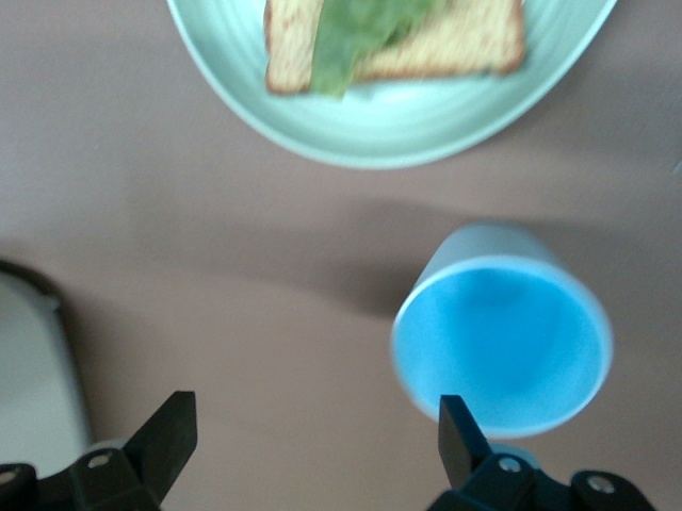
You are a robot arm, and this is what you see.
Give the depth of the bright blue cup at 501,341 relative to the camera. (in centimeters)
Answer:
21.5 centimeters
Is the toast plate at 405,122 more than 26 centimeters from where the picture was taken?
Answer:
No
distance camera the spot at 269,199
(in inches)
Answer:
9.6 inches
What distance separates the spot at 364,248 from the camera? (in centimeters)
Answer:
24.1 centimeters
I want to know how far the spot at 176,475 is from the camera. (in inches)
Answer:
5.3 inches
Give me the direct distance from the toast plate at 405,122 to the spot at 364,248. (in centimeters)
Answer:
7.5 centimeters
